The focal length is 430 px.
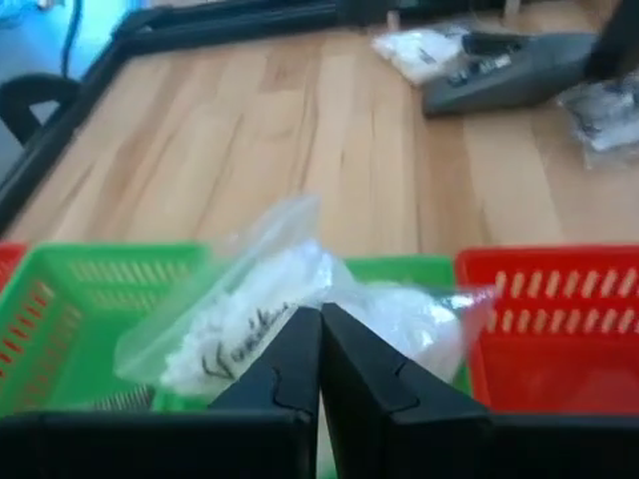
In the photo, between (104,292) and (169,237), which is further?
(169,237)

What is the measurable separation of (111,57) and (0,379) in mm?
396

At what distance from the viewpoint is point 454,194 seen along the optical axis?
28.5 centimetres

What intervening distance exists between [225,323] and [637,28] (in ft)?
0.438

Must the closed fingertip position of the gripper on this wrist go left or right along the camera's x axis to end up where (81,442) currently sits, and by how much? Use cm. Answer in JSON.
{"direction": "left", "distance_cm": 2.0}

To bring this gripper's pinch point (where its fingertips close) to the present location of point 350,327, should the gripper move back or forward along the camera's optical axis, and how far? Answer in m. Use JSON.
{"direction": "back", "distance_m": 0.020}

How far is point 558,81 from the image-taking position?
0.307 meters

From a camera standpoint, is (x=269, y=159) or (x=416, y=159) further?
(x=269, y=159)

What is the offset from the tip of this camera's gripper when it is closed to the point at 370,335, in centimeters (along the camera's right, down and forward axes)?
(0.9, -0.1, -2.4)

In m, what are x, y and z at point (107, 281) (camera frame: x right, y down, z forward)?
(-0.123, 0.024, 0.240)

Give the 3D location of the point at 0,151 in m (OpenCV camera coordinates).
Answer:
(-1.659, -0.462, 2.101)

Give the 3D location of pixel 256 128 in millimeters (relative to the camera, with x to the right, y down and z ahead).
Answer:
(-55, -95, 366)

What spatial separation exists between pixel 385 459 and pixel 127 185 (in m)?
0.340

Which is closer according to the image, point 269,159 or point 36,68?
point 269,159

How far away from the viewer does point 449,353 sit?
0.151 m

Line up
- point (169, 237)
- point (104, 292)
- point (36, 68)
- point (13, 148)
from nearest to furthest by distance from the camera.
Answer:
1. point (104, 292)
2. point (169, 237)
3. point (13, 148)
4. point (36, 68)

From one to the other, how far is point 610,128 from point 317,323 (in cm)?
28.2

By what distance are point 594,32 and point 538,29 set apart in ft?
0.137

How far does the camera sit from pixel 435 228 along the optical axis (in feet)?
0.889

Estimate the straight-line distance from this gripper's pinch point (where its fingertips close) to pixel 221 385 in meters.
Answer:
0.066

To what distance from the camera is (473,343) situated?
161 millimetres

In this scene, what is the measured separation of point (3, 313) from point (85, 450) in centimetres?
23.0

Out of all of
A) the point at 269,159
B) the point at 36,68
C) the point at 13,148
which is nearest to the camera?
the point at 269,159

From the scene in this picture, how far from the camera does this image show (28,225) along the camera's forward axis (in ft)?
1.093

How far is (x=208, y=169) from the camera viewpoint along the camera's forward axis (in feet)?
1.119

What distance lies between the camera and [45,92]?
1.357ft

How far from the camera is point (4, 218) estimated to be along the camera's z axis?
0.335 m
